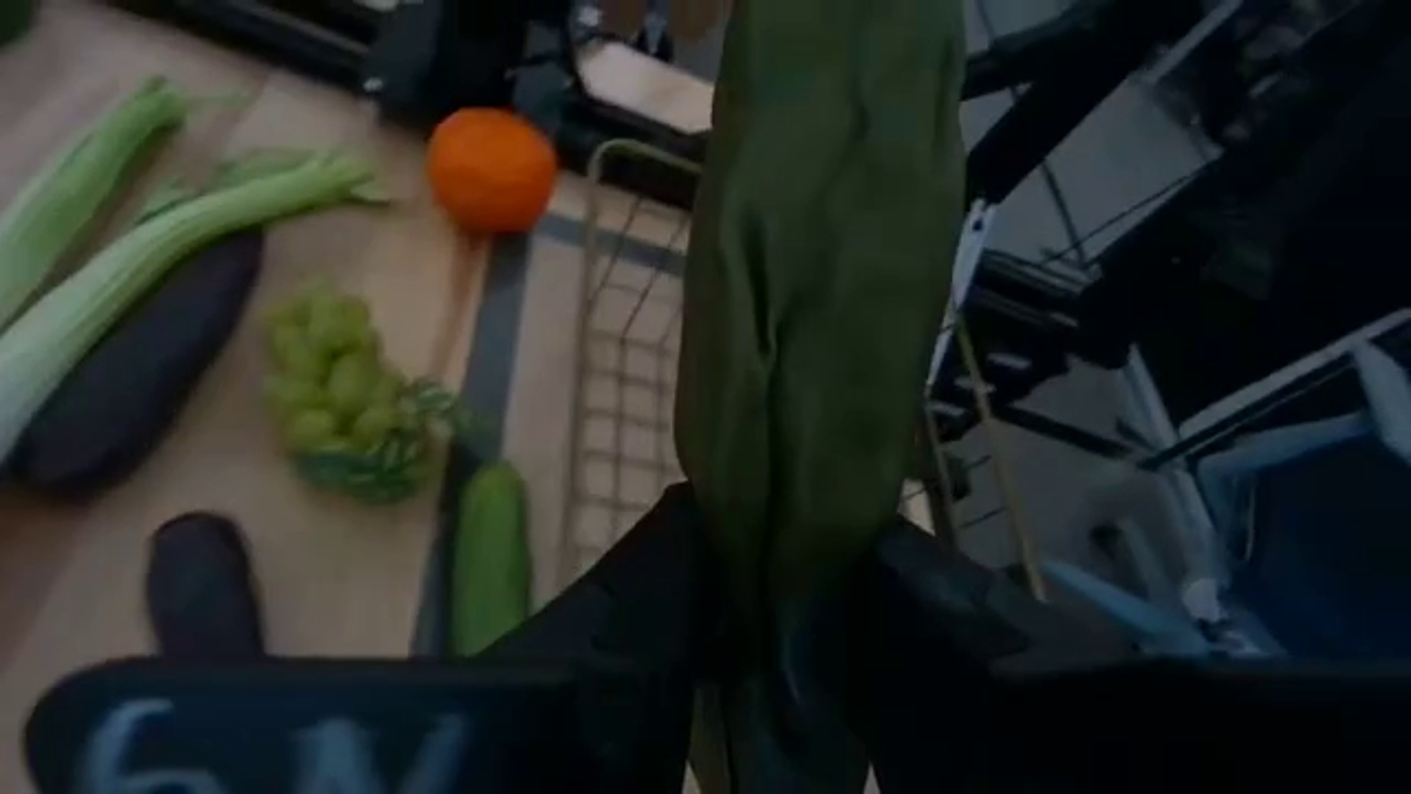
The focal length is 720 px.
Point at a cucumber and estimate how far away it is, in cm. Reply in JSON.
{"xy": [488, 543], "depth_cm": 31.5}
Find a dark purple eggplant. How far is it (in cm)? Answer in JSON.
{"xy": [100, 426], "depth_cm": 27.9}
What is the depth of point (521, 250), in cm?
45.8
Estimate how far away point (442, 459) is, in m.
0.363
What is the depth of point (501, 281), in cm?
43.8
